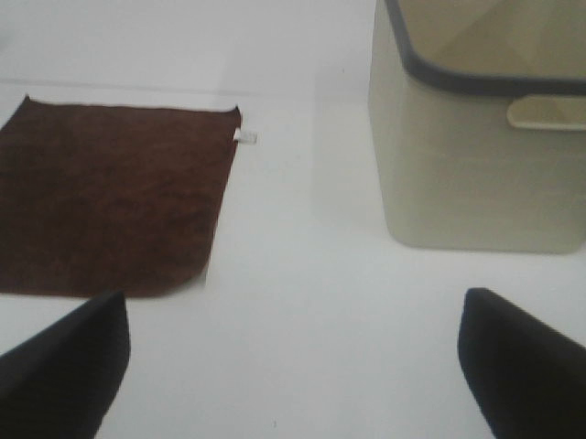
The range offset of the towel at pixel <111, 196> beyond point <71, 302> is 10.3 centimeters.
The actual distance between point <417, 71> and the towel at pixel <111, 196> is close to 37.7 centimeters.
Point <446, 262> lies at roughly 50.0 centimeters from the camera.
Between point <446, 262> and point <517, 278>, the distance is 7.3 centimeters.
Between point <417, 71> and point <396, 221>, the object deeper in the scene is point <396, 221>.
The camera sees point <517, 278> at a depth of 48.7 centimeters.
